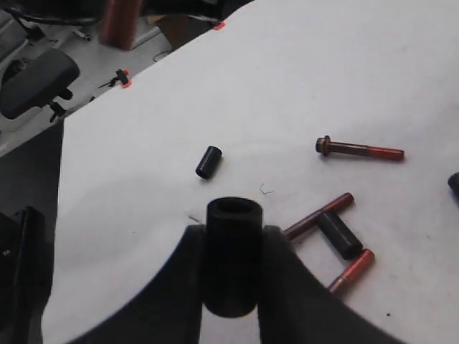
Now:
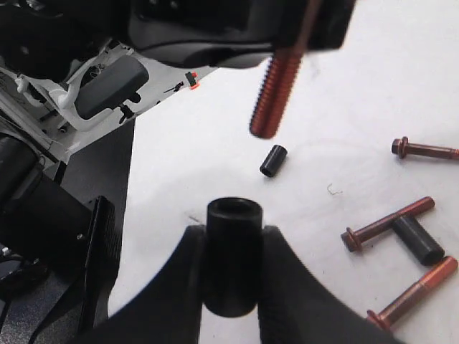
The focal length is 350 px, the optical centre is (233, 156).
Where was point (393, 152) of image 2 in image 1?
[317, 150]
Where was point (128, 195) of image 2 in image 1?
[59, 203]
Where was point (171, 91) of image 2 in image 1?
[106, 86]
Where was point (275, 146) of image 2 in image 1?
[209, 147]
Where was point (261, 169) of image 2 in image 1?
[197, 171]
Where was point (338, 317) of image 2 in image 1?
on the gripper
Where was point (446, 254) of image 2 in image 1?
[364, 247]
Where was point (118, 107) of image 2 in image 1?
[48, 105]
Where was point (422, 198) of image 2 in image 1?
[342, 194]
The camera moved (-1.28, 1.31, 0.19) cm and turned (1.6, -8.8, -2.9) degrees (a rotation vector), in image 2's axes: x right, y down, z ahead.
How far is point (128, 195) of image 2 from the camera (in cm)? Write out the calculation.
Match in image 1: (59, 203)
Lens distortion: small
With the camera's turn undone = (59, 203) rotated by (-1.6, 8.8, 2.9) degrees = (119, 203)
Parallax in x = 119 - 128 = -9 px, too small to triangulate
Depth by eye ≈ 50.0 cm
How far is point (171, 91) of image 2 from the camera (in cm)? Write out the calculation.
Match in image 1: (106, 86)
Lens distortion: small
With the camera's turn undone = (106, 86) rotated by (-1.6, 8.8, 2.9) degrees = (168, 94)
Parallax in x = 168 - 171 = -3 px, too small to triangulate
Depth by eye ≈ 248.0 cm
